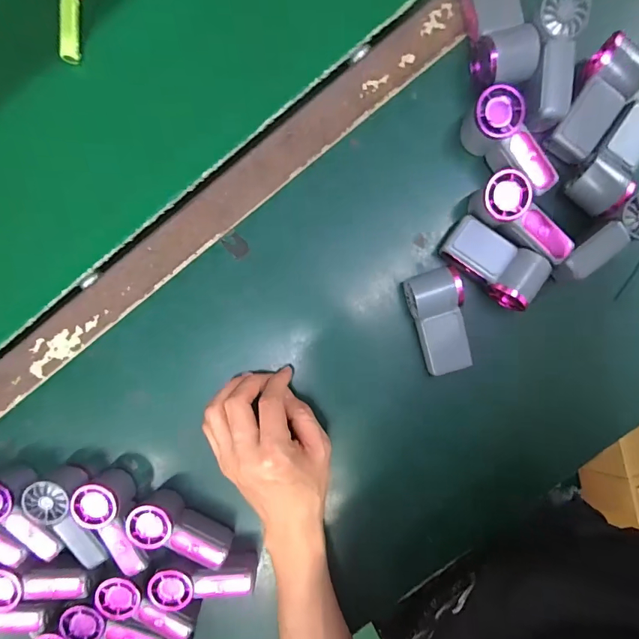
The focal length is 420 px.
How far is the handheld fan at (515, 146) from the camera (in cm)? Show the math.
Edges: (490, 86), (539, 195)
Actual size ≈ 10.2 cm
Apparent size = √((539 - 490)² + (195 - 86)²) = 120 px
Depth = focal length · actual size / apparent size = 420 · 10.2 / 120 = 35.7 cm
